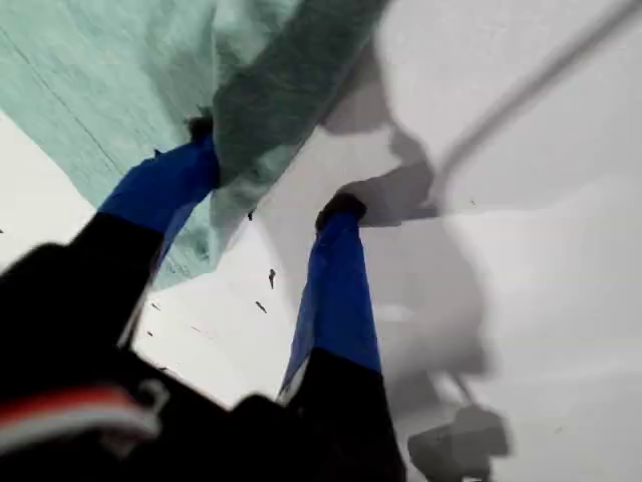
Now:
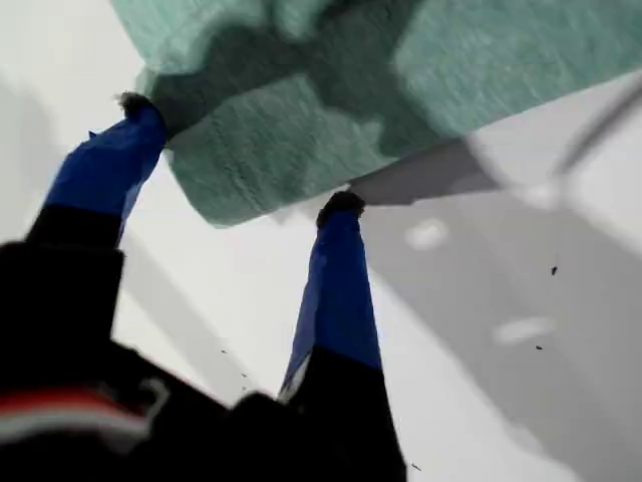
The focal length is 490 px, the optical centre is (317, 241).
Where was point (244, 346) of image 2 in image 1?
out of view
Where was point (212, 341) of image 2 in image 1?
out of view
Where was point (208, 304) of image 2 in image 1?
out of view
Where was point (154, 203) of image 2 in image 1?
out of view
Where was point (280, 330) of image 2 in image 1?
out of view
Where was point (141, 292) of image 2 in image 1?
out of view
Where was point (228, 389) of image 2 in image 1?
out of view
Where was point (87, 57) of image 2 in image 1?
out of view
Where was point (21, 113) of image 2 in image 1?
out of view
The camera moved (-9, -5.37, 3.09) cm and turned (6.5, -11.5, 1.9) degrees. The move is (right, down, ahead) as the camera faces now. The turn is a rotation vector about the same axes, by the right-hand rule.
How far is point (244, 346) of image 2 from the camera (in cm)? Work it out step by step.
Match in image 1: out of view, so can't triangulate
Depth: about 21.7 cm
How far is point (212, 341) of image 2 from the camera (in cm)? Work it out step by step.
Match in image 1: out of view, so can't triangulate
Depth: about 22.5 cm
